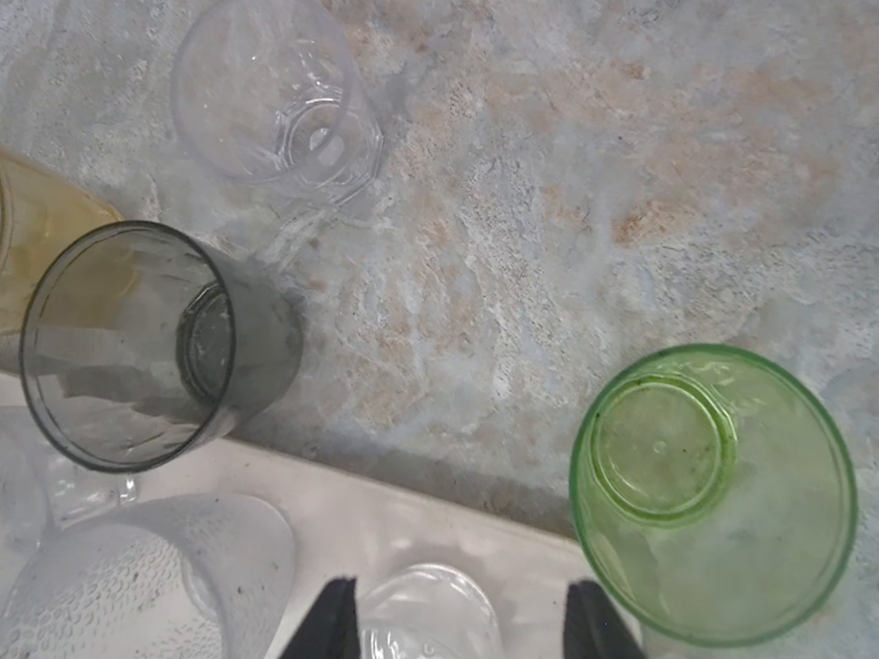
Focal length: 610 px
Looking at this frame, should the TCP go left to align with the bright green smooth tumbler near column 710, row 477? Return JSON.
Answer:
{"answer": false}
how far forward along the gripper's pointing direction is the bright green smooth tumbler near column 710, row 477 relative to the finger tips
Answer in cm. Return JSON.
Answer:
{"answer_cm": 11.2}
